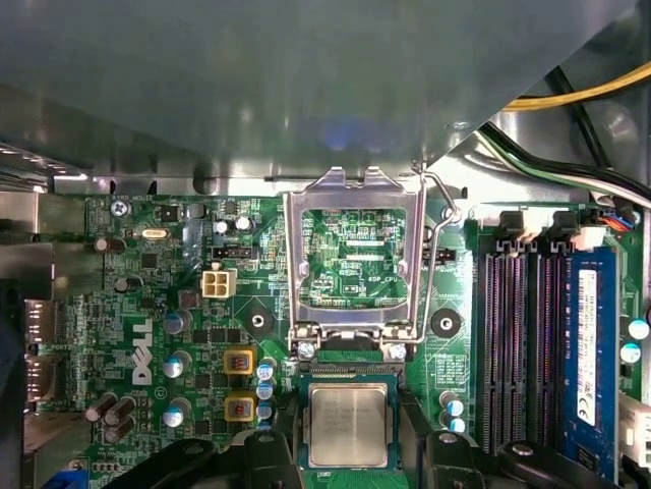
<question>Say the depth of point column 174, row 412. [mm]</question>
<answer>152 mm.</answer>
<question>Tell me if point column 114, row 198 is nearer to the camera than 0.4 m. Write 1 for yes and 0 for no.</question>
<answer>1</answer>
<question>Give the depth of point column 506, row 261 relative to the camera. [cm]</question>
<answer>15.6 cm.</answer>
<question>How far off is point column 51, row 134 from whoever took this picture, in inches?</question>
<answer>4.2 in.</answer>
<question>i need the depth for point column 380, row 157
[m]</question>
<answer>0.128 m.</answer>
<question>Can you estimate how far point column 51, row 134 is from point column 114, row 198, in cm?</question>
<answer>5.6 cm.</answer>
